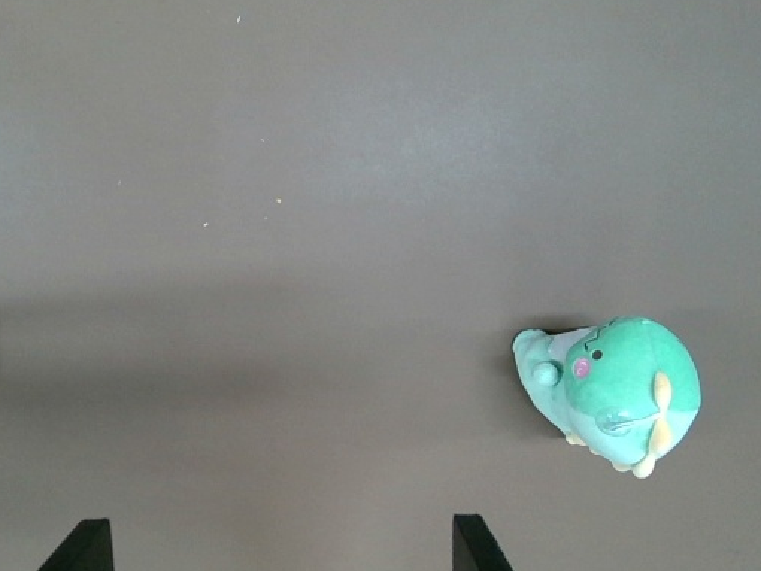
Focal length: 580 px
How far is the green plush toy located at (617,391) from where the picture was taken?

18.1 in

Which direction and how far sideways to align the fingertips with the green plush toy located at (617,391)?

9.8 in to the right

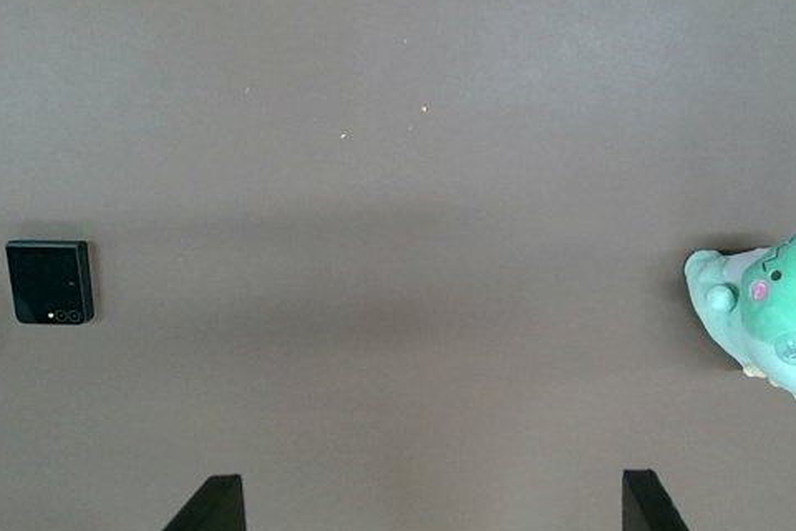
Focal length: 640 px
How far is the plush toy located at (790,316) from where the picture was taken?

18.3 in

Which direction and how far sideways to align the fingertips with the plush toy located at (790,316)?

9.5 in to the right

